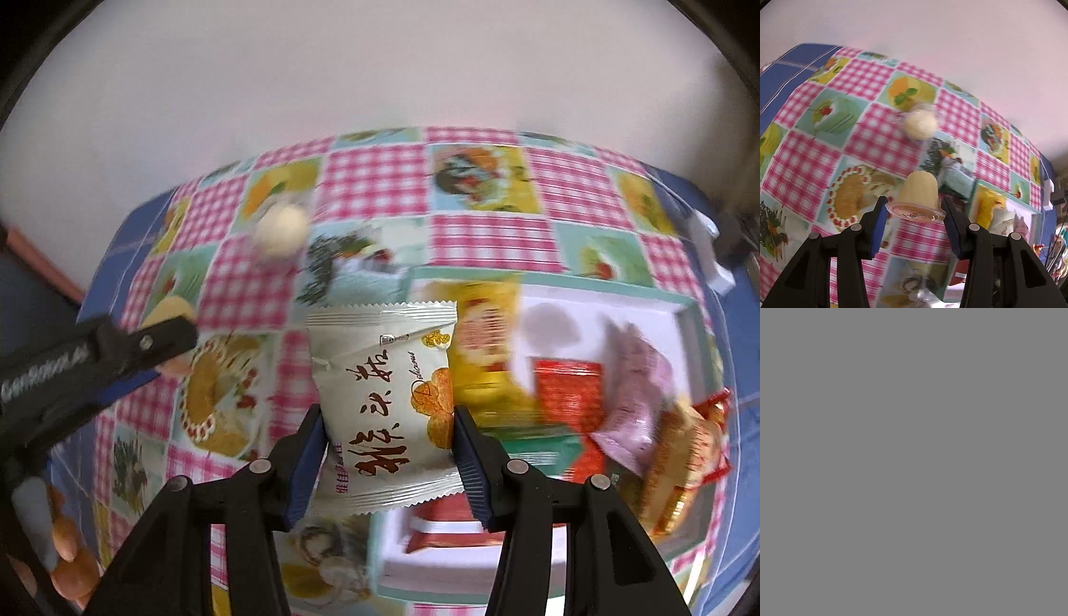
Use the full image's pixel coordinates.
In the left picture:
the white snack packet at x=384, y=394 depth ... 0.108m
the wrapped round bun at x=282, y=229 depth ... 0.244m
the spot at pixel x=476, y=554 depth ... 0.150m
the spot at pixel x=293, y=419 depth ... 0.212m
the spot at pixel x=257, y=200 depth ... 0.324m
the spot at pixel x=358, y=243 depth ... 0.268m
